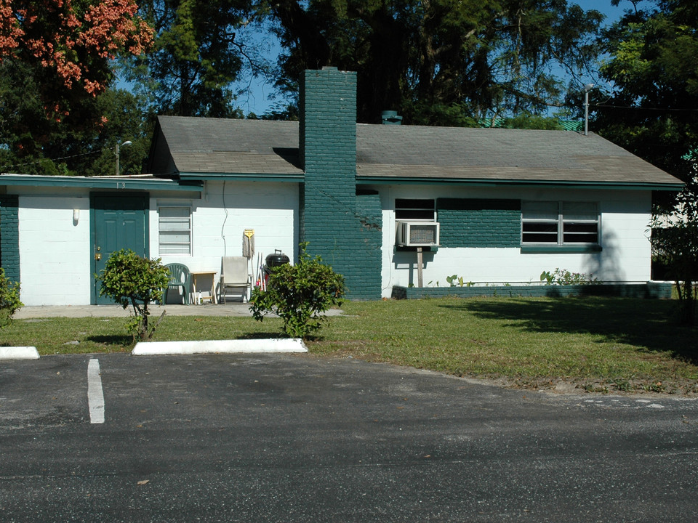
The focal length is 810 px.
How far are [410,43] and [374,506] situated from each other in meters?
30.3

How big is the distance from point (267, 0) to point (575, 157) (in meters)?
15.2

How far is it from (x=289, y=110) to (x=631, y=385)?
27.6 m

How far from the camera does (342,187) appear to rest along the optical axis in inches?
669

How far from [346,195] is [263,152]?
2404mm

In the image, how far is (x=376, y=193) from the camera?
57.5 feet

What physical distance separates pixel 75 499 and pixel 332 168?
12.8 meters

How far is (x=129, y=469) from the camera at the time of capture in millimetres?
5196

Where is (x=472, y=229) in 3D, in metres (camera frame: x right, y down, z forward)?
(2.81, -0.72, 18.42)

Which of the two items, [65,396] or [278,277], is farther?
[278,277]

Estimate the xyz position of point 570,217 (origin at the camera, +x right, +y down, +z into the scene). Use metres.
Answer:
(5.24, -1.04, 19.18)

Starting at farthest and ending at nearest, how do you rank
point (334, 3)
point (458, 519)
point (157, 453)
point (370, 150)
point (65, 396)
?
point (334, 3), point (370, 150), point (65, 396), point (157, 453), point (458, 519)

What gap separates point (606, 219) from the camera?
1935cm

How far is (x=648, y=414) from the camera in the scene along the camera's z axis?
693 centimetres

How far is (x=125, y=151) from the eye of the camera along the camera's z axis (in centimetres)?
5317

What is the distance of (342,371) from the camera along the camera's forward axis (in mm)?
8789

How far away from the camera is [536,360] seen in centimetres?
951

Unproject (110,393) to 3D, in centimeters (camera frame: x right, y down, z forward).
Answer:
(-223, 123, 750)

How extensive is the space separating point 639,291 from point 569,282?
5.25 feet

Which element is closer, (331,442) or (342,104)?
(331,442)

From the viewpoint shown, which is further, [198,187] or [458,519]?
[198,187]

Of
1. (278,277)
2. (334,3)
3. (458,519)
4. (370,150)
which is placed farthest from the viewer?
(334,3)

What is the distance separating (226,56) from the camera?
3221cm
